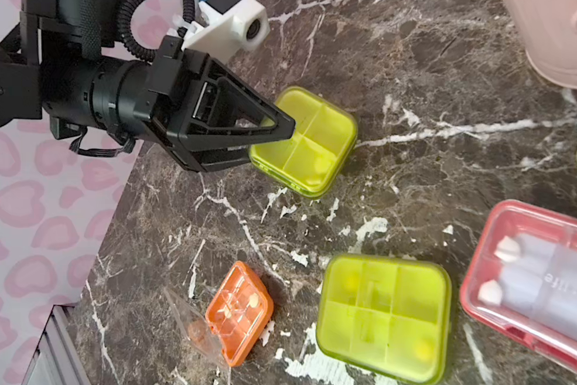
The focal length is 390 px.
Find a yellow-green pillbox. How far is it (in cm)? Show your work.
Position in the image: (316, 149)
Edges: (281, 182), (327, 101)
Span in the image = √((327 - 281)² + (182 - 101)²) = 93 px
True span ≈ 7.1 cm
Distance from the camera = focal length × true span / span in the image = 390 × 7.1 / 93 = 29.8 cm
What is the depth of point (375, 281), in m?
0.27
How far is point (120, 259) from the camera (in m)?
0.58
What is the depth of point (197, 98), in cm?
28.5
